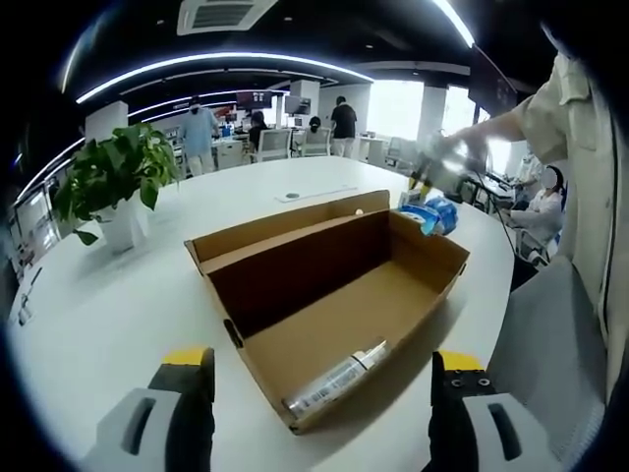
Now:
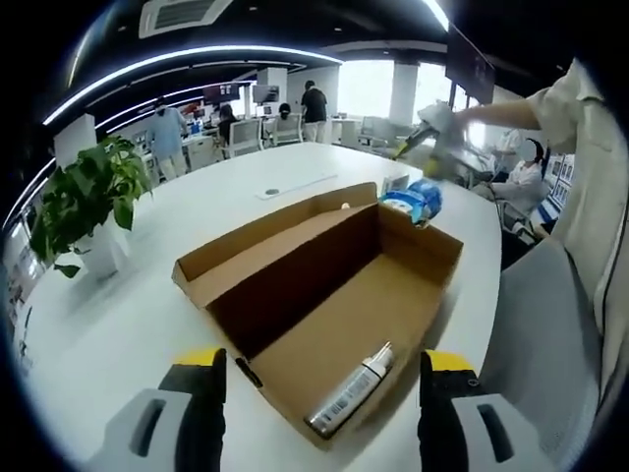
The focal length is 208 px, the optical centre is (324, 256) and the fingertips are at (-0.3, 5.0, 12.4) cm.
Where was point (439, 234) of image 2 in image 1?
[447, 243]
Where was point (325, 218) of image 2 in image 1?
[337, 220]
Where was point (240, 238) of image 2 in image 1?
[255, 229]
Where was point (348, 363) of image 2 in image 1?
[339, 354]
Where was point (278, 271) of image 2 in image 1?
[283, 256]
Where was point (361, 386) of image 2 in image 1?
[347, 378]
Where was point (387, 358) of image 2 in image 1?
[379, 355]
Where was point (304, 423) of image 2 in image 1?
[281, 405]
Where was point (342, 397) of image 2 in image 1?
[327, 387]
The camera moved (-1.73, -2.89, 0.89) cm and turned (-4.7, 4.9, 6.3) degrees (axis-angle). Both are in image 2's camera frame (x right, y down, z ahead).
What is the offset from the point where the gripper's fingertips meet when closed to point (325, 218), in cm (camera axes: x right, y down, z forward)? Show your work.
Same point in image 1: (337, 220)
Lens distortion: small
With the camera's turn undone = (337, 220) rotated by (4.7, -4.9, -6.3) degrees = (314, 202)
Disparity in y = 202 - 218 = -16 px
Pixels from centre = 202 - 256 = -54 px
Depth = (focal length · move down - pixels from centre · move ahead) / disparity = (208 · (-2.89) - (-54) · 0.89) / (-16) = (-601.12 - (-48.06)) / (-16) = -553.06 / (-16) = 34.6 cm
Right of the camera = (x - centre x) · depth / focal length = (325 - 324) · 34.6 / 208 = 0.2 cm
Down from the camera = (y - centre y) · depth / focal length = (218 - 256) · 34.6 / 208 = -6.3 cm
From the fingertips = (right, down, depth) - fingertips = (0.2, -6.3, 34.6) - (-0.3, 5.0, 12.4) = (0.5, -11.3, 22.2) cm
Between the fingers? no
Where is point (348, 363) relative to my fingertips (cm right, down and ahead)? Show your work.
Same point in image 1: (339, 354)
Lens distortion: too large to triangulate
Estimated depth ≈ 21.0 cm
Right of the camera ≈ 2.7 cm
Down from the camera ≈ 12.0 cm
From the fingertips = (right, down, depth) - fingertips = (2.7, 12.0, 21.0) - (-0.3, 5.0, 12.4) = (3.0, 7.0, 8.6) cm
Between the fingers? no
